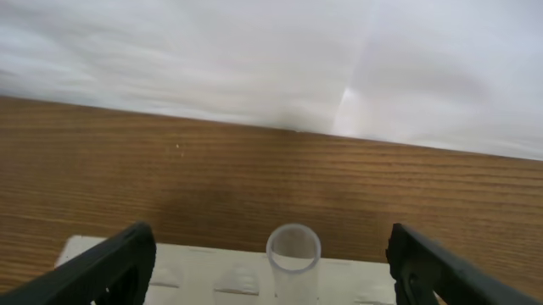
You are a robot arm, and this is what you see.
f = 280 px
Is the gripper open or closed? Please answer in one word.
Open
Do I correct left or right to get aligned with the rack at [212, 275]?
Left.
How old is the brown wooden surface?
The age of the wooden surface cannot be determined from the photo.
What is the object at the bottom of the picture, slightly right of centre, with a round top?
A translucent tube
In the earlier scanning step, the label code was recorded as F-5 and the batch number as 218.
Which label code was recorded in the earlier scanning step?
Label code F-5
